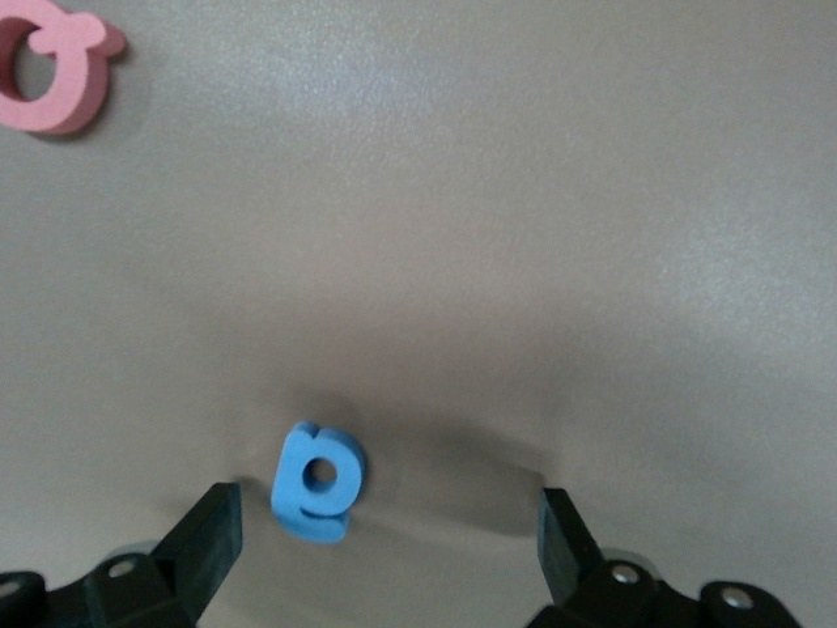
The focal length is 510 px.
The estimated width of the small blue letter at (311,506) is 24 millimeters.
